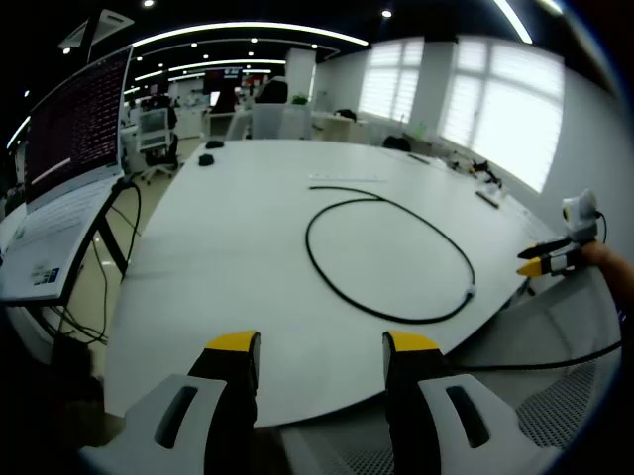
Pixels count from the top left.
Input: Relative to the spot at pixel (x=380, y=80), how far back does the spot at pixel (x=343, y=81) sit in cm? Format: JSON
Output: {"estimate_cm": 101.4}
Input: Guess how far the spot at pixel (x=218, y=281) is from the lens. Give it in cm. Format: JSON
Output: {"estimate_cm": 28.5}
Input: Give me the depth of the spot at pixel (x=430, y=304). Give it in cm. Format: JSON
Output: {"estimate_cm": 30.3}
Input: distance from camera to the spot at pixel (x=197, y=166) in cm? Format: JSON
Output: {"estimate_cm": 64.5}
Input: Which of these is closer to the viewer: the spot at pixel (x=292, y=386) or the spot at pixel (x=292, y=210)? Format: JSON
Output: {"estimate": "spot at pixel (x=292, y=386)"}
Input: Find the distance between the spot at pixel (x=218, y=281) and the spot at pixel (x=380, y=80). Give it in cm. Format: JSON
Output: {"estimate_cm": 431.4}
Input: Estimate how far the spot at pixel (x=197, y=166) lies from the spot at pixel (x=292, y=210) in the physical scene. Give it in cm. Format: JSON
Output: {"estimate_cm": 47.1}
